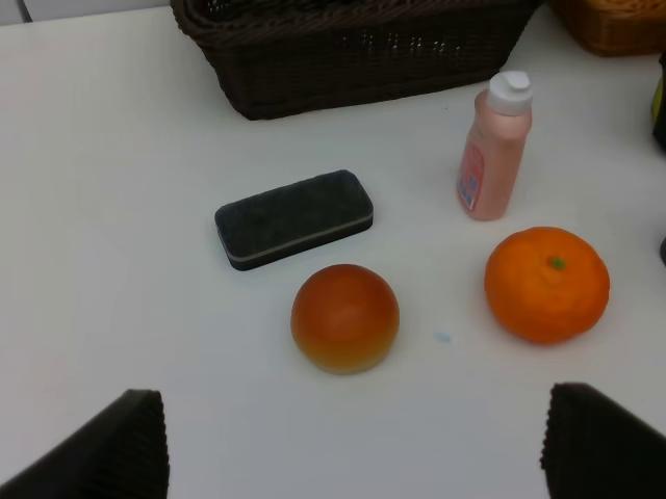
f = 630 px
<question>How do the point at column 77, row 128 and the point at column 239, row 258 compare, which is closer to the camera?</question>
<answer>The point at column 239, row 258.</answer>
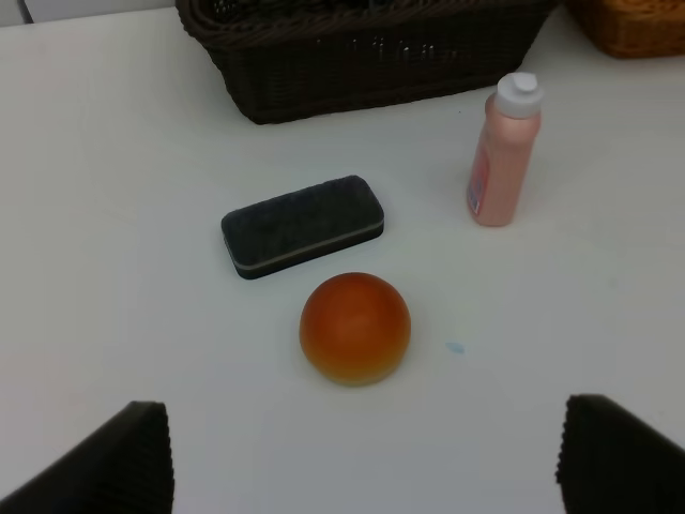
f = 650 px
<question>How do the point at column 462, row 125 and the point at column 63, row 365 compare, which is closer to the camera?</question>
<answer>The point at column 63, row 365.</answer>
